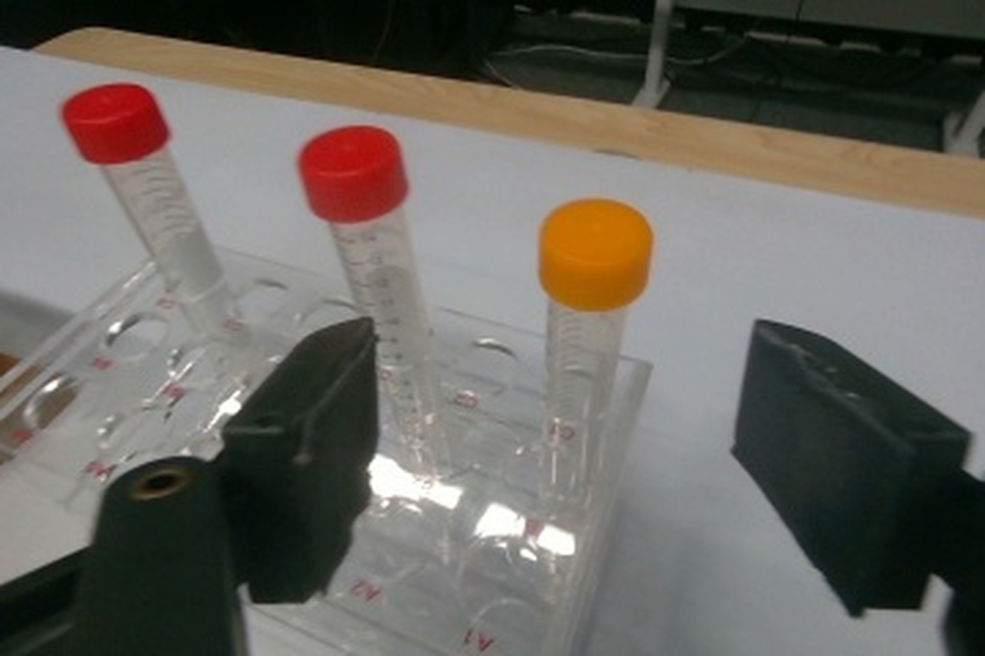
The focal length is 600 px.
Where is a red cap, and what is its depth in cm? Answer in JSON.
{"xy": [110, 116], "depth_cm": 13.5}
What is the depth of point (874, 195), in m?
0.34
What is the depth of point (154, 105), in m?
0.14
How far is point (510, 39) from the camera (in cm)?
193.6
